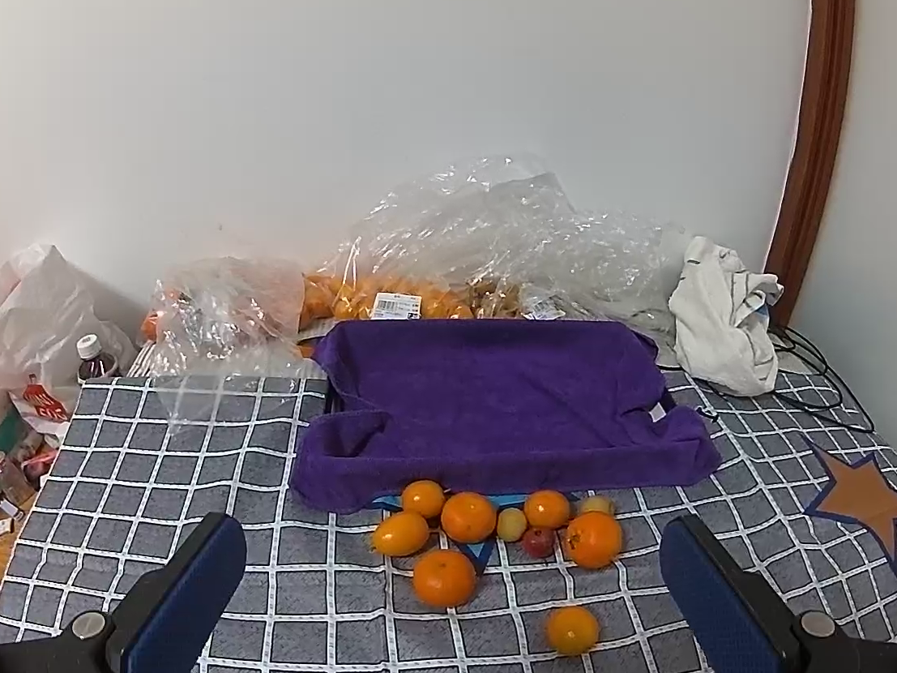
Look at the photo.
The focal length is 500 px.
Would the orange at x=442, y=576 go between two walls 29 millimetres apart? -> no
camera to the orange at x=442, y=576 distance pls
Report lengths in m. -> around 0.307 metres
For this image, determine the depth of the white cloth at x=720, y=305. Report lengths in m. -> around 0.529 metres
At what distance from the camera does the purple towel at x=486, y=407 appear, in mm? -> around 482 millimetres
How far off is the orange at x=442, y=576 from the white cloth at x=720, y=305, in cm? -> around 44.8 centimetres
